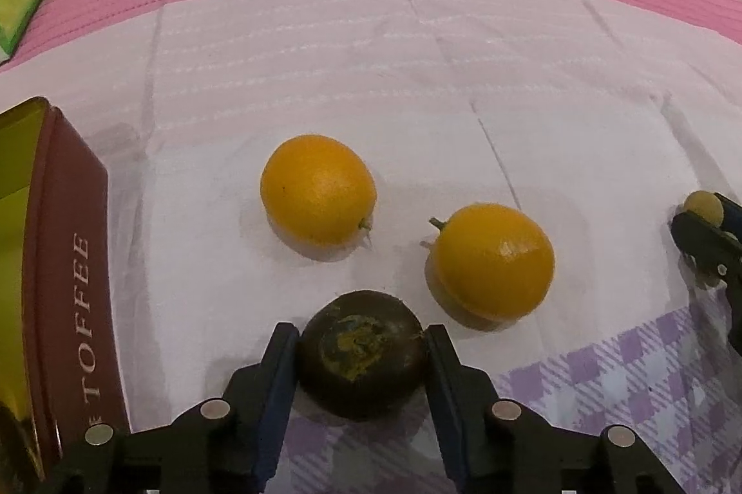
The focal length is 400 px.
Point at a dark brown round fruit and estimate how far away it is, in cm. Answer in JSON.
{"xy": [362, 352], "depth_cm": 10.2}
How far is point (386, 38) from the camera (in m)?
0.190
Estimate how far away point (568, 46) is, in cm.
19.7
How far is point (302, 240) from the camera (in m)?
0.128
